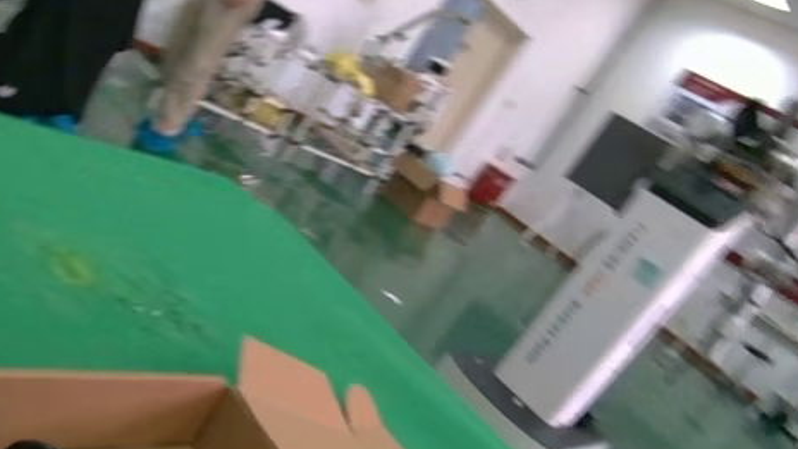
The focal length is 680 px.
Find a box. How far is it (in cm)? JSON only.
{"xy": [429, 200], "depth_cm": 547.4}
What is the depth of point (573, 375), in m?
2.294
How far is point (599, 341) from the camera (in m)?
2.251
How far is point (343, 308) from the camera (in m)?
0.799
